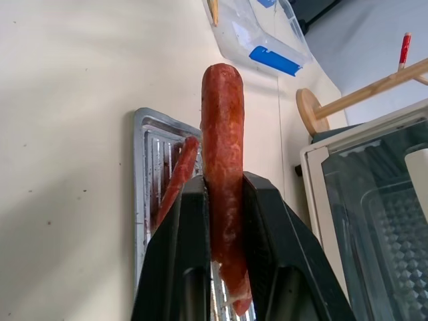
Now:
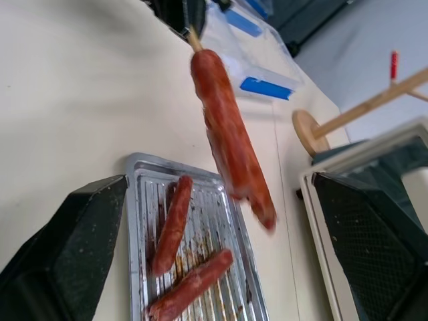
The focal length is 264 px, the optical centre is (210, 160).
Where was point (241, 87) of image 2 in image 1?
[249, 56]
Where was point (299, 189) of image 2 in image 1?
[298, 165]
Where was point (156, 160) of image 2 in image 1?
[164, 118]
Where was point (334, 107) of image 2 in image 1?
[336, 90]
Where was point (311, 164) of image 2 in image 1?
[312, 143]
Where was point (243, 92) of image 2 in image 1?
[251, 62]
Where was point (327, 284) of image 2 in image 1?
hidden
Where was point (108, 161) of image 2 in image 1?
[116, 113]
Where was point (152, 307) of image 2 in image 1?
hidden
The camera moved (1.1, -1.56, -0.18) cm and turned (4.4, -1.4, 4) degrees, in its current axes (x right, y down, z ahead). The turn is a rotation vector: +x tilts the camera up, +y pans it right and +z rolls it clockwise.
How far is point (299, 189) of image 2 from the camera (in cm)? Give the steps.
In image 1: (298, 165)
Lens distortion: small
Without the rotation = (298, 165) rotated by (-4.4, 1.4, -4) degrees = (306, 179)
Disparity in y = 179 − 189 = -10 px
Pixels from centre = 179 − 160 = 19 px
Depth = (focal length × move down − pixels from centre × move ahead) / disparity = (264 × (-1.56) − 19 × (-0.18)) / (-10) = (-411.84 − (-3.42)) / (-10) = -408.42 / (-10) = 40.8 cm
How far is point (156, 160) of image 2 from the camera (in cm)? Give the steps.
In image 1: (164, 118)
Lens distortion: small
Without the rotation = (164, 118) rotated by (-4.4, 1.4, -4) degrees = (169, 142)
Disparity in y = 142 − 160 = -18 px
Pixels from centre = 142 − 160 = -18 px
Depth = (focal length × move down − pixels from centre × move ahead) / disparity = (264 × (-1.56) − (-18) × (-0.18)) / (-18) = (-411.84 − 3.24) / (-18) = -415.08 / (-18) = 23.1 cm
